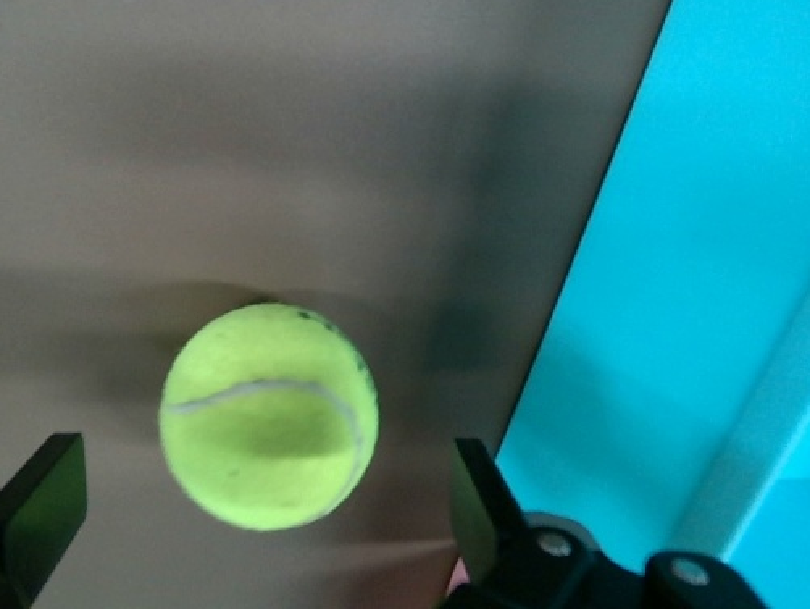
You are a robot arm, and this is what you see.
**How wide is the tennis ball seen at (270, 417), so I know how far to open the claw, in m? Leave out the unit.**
0.064

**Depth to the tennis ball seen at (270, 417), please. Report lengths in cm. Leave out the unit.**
17.0

